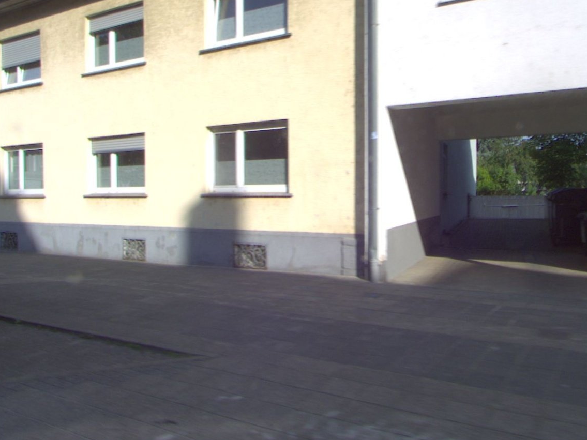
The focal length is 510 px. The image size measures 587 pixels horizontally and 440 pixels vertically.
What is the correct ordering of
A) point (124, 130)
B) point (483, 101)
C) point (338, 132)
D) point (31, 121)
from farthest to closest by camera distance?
point (31, 121), point (124, 130), point (338, 132), point (483, 101)

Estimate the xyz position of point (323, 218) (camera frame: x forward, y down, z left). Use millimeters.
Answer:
(8739, -18, -524)

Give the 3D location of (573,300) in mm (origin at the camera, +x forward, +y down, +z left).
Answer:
(6309, 987, -3597)

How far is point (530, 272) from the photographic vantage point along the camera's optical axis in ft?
28.1

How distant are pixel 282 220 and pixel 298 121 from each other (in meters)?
1.71

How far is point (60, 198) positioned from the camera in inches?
508

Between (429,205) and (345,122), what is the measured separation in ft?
13.1

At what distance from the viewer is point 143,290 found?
7.85 meters

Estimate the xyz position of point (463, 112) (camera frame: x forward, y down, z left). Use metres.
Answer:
(11.58, -2.41, -3.98)

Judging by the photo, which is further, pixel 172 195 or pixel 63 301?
pixel 172 195

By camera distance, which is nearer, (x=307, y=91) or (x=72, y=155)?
(x=307, y=91)

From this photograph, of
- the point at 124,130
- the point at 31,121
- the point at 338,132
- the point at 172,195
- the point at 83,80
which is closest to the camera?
the point at 338,132

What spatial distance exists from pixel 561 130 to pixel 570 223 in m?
2.62

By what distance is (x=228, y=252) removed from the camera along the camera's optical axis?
32.6 feet

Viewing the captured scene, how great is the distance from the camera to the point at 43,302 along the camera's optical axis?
23.9 ft

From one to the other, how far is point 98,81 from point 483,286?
9491mm

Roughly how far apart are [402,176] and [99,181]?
7.58 meters

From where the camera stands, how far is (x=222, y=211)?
10011 millimetres

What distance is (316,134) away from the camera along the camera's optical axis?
8718mm

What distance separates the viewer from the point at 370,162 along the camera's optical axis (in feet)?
25.9

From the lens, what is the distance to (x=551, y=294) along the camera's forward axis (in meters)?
6.60

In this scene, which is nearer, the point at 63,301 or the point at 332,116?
the point at 63,301

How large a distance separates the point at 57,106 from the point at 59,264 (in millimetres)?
4125
